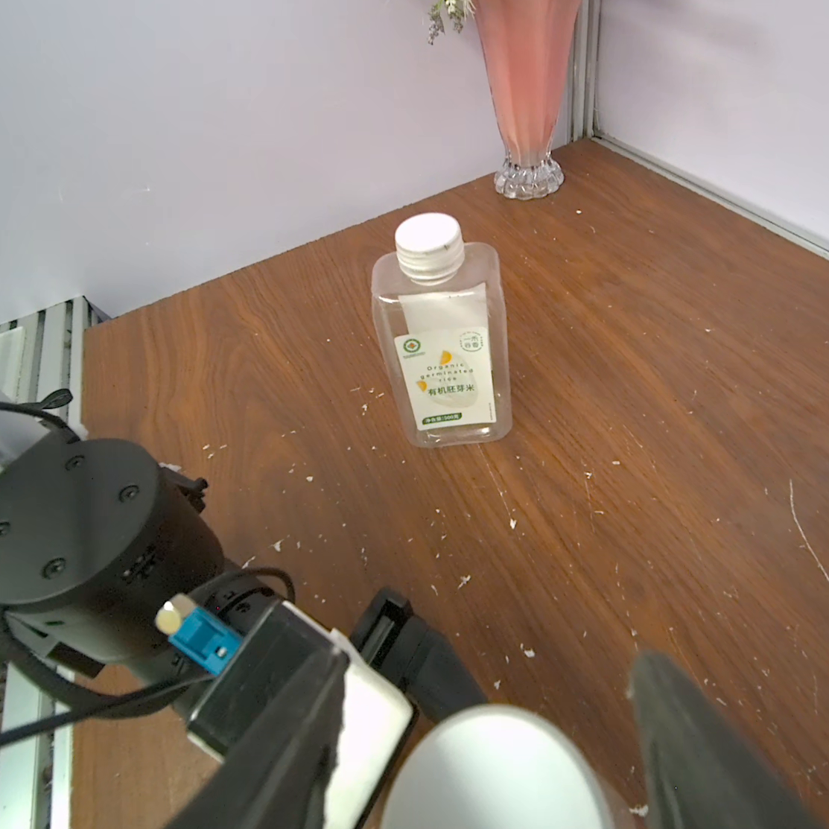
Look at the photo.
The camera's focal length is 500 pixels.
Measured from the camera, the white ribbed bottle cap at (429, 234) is 301 millimeters away.
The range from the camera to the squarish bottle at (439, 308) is 304 millimeters.
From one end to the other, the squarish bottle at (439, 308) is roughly 156 millimeters.
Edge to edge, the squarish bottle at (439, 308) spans 81 millimeters.
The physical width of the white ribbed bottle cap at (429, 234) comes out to 40 millimeters.
